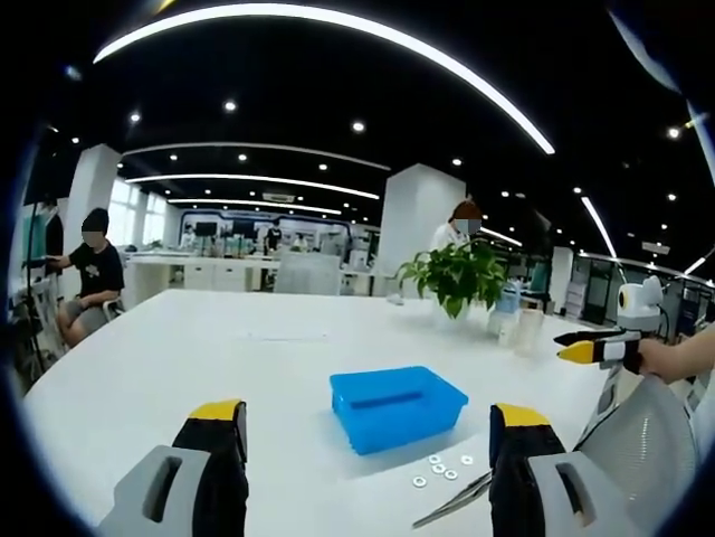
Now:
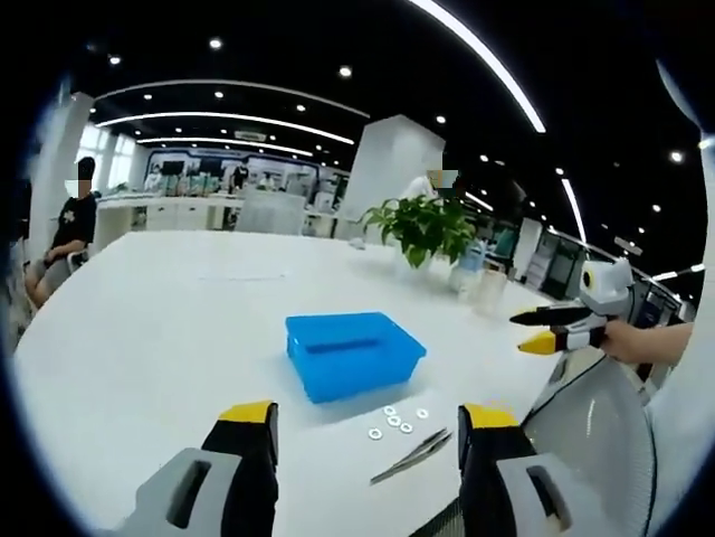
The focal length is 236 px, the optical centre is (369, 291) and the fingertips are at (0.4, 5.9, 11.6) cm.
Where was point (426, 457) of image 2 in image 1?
[470, 501]
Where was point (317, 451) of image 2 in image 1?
[362, 499]
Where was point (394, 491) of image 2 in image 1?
[437, 534]
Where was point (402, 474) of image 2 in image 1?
[445, 519]
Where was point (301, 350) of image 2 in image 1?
[345, 406]
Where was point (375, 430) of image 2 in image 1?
[420, 478]
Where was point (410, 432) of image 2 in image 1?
[455, 478]
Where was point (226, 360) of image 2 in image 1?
[271, 416]
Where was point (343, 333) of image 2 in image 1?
[386, 389]
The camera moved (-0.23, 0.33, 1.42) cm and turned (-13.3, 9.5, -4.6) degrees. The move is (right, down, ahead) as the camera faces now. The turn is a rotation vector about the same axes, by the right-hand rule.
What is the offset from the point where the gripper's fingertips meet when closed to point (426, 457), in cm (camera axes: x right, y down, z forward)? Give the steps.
Same point in image 1: (470, 501)
Lens distortion: too large to triangulate
Estimated depth ≈ 20.5 cm
Right of the camera ≈ 6.2 cm
Down from the camera ≈ 18.0 cm
Offset = (right, down, depth) − fingertips = (6.2, 18.0, 20.5) − (0.4, 5.9, 11.6) = (5.8, 12.1, 8.9) cm
Between the fingers? no
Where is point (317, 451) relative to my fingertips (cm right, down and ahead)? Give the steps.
Same point in image 1: (362, 499)
Lens distortion: too large to triangulate
Estimated depth ≈ 18.9 cm
Right of the camera ≈ -5.0 cm
Down from the camera ≈ 15.7 cm
Offset = (right, down, depth) − fingertips = (-5.0, 15.7, 18.9) − (0.4, 5.9, 11.6) = (-5.4, 9.8, 7.3) cm
Between the fingers? no
